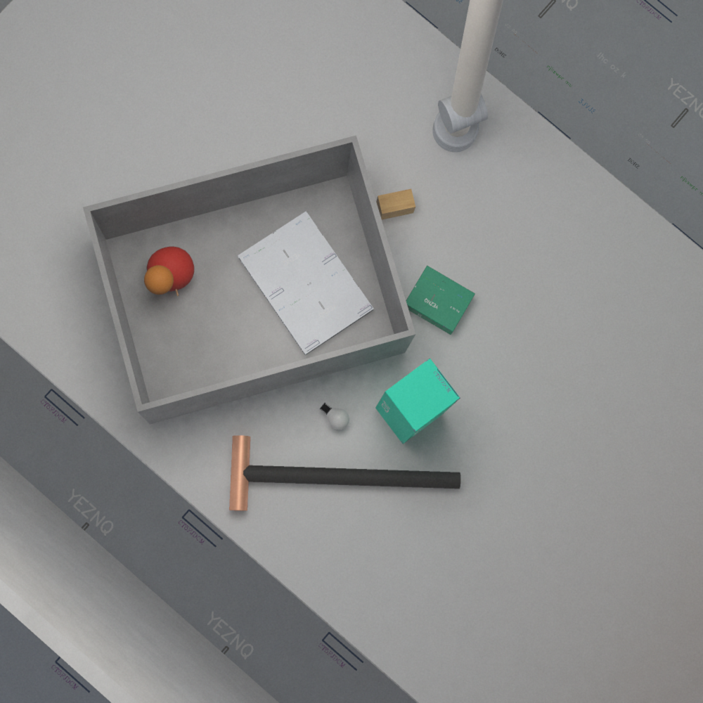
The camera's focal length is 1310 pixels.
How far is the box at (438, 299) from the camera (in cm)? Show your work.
Real span ≈ 8.4 cm
Edges: (415, 286), (463, 314)
Span in pixels = √((463 − 415)² + (314 − 286)²) = 56 px
Depth = focal length × real span / span in pixels = 1310 × 8.4 / 56 = 196.5 cm
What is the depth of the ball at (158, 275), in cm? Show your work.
Real span ≈ 4.2 cm
Edges: (158, 265), (158, 294)
Span in pixels = 294 − 265 = 29 px
Depth = focal length × real span / span in pixels = 1310 × 4.2 / 29 = 189.7 cm
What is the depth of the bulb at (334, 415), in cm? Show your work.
Real span ≈ 4.8 cm
Edges: (323, 404), (345, 426)
Span in pixels = √((345 − 323)² + (426 − 404)²) = 31 px
Depth = focal length × real span / span in pixels = 1310 × 4.8 / 31 = 202.8 cm
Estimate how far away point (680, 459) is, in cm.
199.7
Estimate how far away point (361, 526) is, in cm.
195.7
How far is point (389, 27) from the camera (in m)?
2.082
